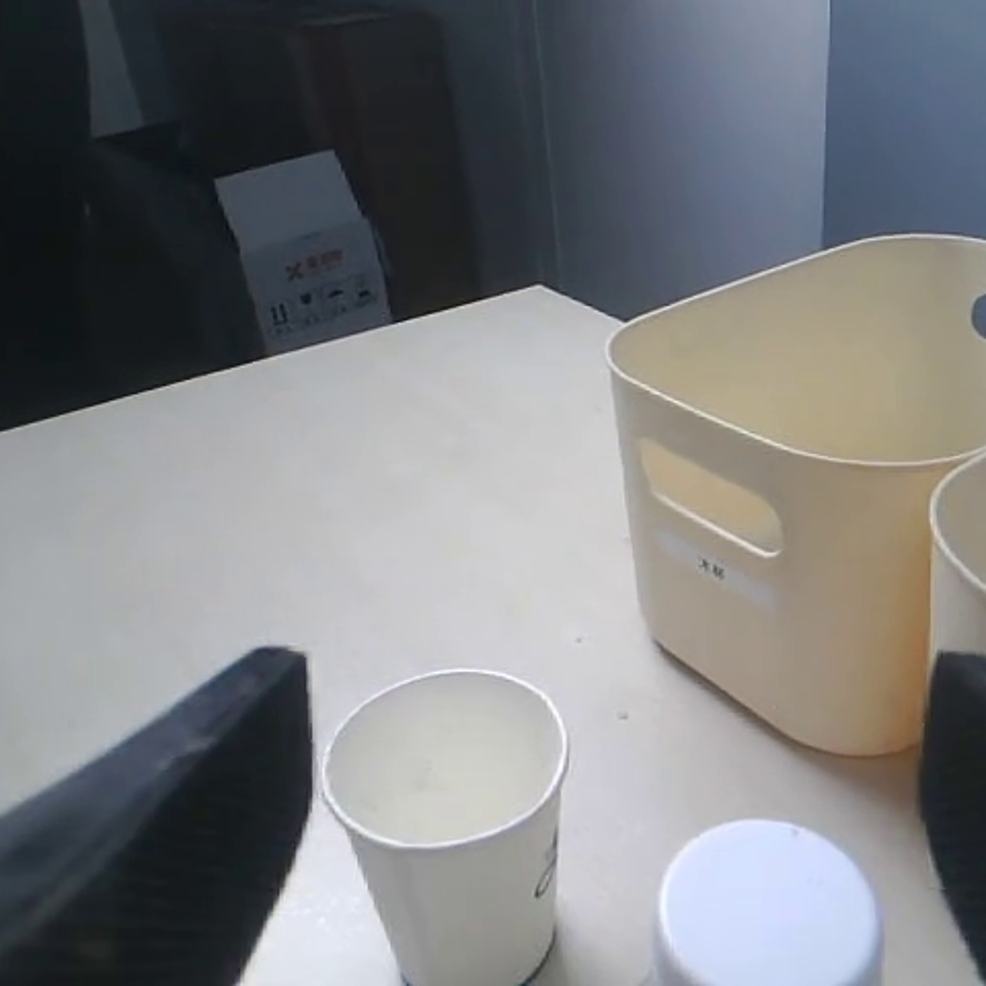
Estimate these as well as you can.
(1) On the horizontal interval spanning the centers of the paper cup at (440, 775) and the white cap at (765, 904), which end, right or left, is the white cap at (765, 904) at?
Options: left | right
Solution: right
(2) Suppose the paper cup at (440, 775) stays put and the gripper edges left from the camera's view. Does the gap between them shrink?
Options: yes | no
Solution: yes
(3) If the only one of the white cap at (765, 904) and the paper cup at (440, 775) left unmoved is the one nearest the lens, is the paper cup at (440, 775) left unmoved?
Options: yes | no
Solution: no
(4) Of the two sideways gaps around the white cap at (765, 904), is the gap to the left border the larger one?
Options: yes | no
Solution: yes
